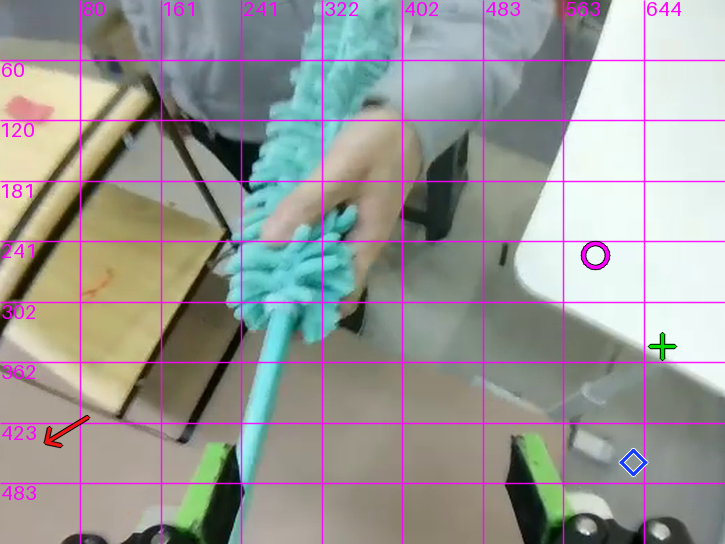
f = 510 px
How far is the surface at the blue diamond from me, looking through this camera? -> 49.0 in
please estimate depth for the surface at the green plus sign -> 20.2 in
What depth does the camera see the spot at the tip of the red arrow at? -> 22.5 in
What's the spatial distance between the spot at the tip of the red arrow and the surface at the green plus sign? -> 31.0 in
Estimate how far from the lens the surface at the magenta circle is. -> 22.4 in
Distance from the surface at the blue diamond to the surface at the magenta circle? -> 39.5 in
